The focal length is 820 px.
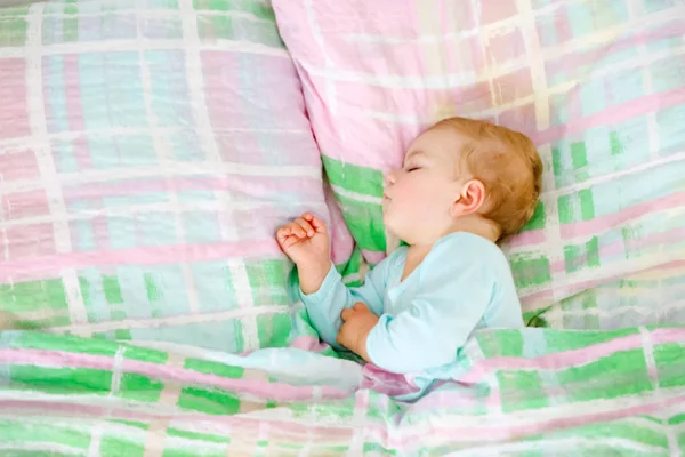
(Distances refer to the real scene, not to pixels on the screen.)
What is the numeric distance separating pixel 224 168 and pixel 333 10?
1.14 feet

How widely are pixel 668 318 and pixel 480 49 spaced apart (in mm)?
532

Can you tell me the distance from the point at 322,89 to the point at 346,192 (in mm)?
178

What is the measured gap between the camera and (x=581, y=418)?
106 cm

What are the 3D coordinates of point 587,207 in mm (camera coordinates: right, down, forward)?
(398, -34, 1324)

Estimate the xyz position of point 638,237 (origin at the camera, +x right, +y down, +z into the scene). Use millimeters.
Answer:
(471, 14, 1296)

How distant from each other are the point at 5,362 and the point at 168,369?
0.22m

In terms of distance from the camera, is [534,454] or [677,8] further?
[677,8]

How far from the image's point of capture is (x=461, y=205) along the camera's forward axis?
128 centimetres

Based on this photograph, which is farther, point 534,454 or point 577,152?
point 577,152

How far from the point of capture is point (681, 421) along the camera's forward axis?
1.05 meters

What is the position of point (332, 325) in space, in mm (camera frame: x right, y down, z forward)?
(-16, 155, 1312)

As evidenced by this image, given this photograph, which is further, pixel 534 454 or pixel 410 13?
pixel 410 13

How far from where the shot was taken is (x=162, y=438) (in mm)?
1031

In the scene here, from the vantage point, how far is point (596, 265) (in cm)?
130

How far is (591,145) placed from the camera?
1.34 metres

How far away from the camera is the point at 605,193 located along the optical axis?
1.32 m

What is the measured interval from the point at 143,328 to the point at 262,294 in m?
0.18

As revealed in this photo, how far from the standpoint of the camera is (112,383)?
110cm

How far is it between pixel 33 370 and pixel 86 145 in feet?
1.11

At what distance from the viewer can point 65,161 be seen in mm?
1201
